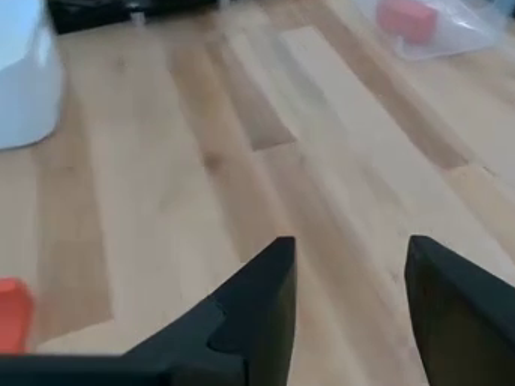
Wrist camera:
Which direction word would guide someone correctly about where the orange arch block near column 2, row 299 is relative to the red block near column 406, row 15, left or right? Answer: left
If depth keying removed only the more distant of the red block near column 406, row 15 and the orange arch block near column 2, row 299, would the orange arch block near column 2, row 299 disappear from the picture? Answer: no
If the red block near column 406, row 15 is nudged a bit to the right in the camera view, does the horizontal gap between it and the orange arch block near column 2, row 299 shrink? Answer: no
Making a collage where they overlap and the real depth order is kept, which of the red block near column 406, row 15 or the orange arch block near column 2, row 299 goes behind? Answer: the red block
